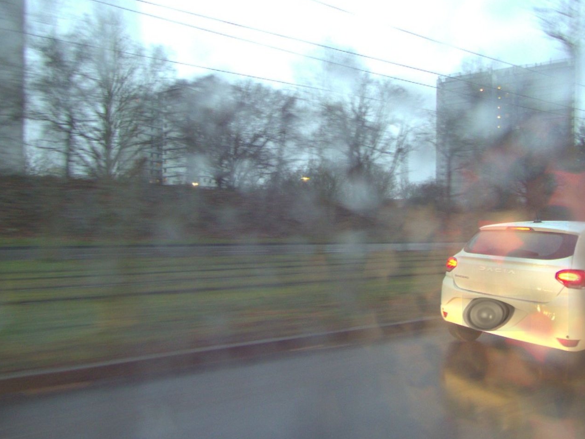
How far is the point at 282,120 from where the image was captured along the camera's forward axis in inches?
1411

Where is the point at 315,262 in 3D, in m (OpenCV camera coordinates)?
(0.65, 1.19, 13.19)

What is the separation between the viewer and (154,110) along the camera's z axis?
5.17 metres

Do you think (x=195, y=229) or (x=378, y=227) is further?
(x=378, y=227)

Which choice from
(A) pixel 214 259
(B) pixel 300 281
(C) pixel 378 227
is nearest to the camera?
(B) pixel 300 281

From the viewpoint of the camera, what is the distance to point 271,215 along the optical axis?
31.2 m

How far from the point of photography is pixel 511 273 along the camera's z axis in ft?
14.2

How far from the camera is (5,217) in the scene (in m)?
21.5

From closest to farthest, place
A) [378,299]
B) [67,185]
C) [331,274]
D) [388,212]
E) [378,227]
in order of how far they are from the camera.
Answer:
1. [378,299]
2. [331,274]
3. [67,185]
4. [378,227]
5. [388,212]

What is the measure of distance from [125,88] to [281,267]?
7.44 meters

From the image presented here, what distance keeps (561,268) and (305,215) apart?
28.3m

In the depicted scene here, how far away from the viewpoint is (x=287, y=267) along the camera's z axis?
39.0 ft

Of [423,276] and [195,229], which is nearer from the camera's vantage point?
[423,276]

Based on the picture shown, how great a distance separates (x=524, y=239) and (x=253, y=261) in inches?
375

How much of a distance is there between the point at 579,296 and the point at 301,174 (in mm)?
36354

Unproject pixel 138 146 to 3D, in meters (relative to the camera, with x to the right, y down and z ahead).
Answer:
(-1.84, -0.84, 5.35)

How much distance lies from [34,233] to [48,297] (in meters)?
16.5

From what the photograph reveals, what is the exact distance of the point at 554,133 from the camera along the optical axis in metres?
10.8

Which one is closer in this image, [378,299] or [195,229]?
[378,299]

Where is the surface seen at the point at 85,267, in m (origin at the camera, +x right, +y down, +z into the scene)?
(-5.15, 1.14, 11.04)

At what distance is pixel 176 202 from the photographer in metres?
28.2

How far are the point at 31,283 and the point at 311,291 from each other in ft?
17.2

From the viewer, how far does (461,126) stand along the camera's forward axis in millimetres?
24234
